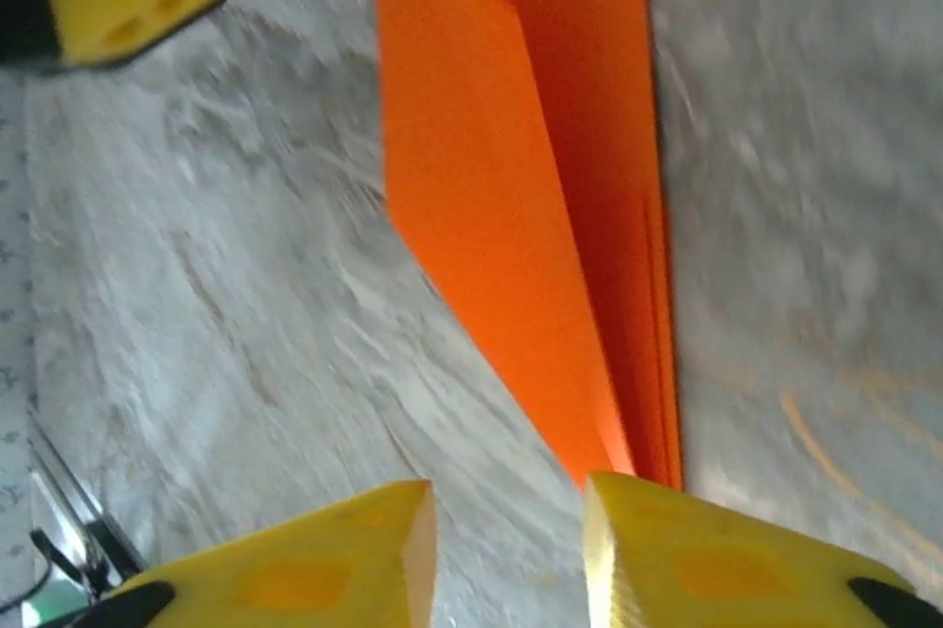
Query: With a tolerance of 2 centimetres, is the gripper pointed at the orange paper @ (526, 206)? (Y/N)
Result: Y
Query: Forward gap along the gripper's axis between gripper tips and the orange paper @ (526, 206) in cm? Roughly is fine. Say it as you would aloud.
Result: Nine centimetres
